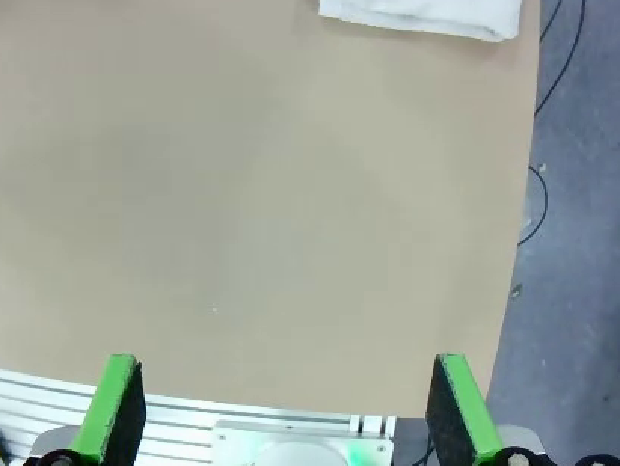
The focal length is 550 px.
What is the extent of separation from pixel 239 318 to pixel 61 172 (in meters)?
0.22

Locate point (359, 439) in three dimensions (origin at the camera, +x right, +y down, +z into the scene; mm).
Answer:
(67, 268, 677)

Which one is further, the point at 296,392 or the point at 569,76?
the point at 569,76

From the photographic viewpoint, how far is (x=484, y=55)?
43.4cm

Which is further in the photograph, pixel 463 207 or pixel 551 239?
pixel 551 239

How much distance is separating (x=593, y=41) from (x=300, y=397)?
4.104 feet

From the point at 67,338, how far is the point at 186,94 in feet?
0.92

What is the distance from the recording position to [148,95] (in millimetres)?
453

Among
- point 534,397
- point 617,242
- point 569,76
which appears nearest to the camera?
point 569,76

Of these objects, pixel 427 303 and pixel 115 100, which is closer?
pixel 115 100

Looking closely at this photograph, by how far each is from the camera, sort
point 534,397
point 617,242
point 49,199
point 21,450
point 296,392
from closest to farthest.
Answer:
1. point 49,199
2. point 296,392
3. point 21,450
4. point 617,242
5. point 534,397

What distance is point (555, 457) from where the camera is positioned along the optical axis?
1.59m

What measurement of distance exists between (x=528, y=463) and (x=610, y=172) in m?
1.49

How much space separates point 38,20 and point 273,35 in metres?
0.22

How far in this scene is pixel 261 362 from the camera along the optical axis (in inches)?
20.27

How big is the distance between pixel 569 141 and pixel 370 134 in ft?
3.59

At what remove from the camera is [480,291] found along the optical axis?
0.49 meters

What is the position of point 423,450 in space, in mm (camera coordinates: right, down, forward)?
(357, 668, 1582)

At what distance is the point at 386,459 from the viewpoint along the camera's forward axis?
683 millimetres

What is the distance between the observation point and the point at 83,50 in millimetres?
443

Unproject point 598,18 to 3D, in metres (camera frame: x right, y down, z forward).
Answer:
(0.774, -0.562, 1.240)

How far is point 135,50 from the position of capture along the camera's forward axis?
0.44 metres

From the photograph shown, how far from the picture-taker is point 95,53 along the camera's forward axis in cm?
44.4
